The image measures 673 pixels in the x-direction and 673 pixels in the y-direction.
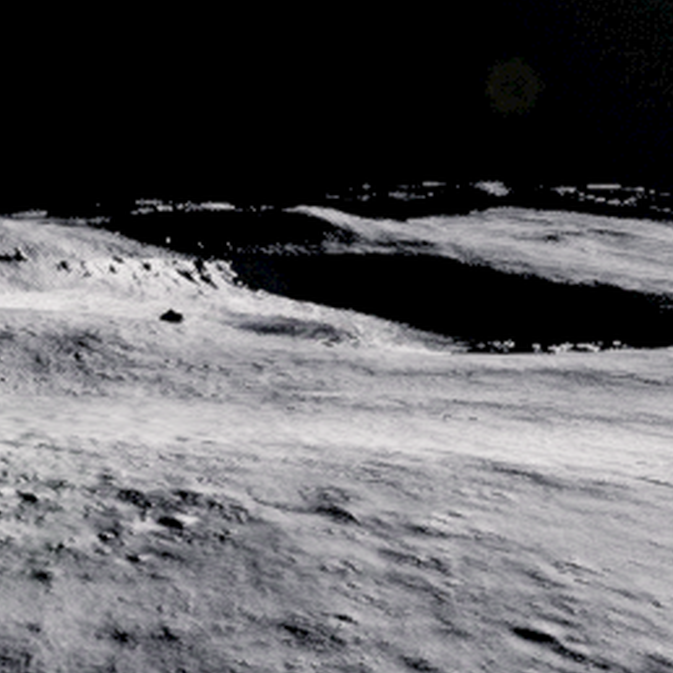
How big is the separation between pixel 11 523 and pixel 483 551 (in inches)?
359

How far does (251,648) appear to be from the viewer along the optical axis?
12716 millimetres

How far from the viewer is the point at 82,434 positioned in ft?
96.3

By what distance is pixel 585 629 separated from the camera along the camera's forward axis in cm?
1315

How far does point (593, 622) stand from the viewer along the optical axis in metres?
13.4

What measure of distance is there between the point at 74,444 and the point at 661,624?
719 inches

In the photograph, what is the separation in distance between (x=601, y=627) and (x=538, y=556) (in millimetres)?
2868

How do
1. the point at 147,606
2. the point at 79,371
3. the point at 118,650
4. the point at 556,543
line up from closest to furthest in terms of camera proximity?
the point at 118,650 → the point at 147,606 → the point at 556,543 → the point at 79,371

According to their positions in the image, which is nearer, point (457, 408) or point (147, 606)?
point (147, 606)

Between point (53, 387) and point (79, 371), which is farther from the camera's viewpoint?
point (79, 371)

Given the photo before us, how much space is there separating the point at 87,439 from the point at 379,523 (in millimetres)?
13125

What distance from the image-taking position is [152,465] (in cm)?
2300

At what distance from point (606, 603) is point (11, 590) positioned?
9.35m

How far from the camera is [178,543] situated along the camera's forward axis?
656 inches

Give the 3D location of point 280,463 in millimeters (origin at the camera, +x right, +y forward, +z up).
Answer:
(-1409, 23860, -3219)

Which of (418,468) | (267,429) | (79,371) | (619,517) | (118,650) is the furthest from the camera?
(79,371)

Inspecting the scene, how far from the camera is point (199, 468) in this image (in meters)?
22.8

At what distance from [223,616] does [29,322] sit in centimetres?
6567

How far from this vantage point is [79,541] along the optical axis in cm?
1674

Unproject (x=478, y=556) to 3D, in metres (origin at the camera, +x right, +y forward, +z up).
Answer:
(2.66, 16.07, -3.86)

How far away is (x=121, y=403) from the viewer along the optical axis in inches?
1806

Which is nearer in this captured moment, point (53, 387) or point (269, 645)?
point (269, 645)

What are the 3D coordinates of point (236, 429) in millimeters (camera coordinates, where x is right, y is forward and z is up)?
(-3610, 32849, -3191)
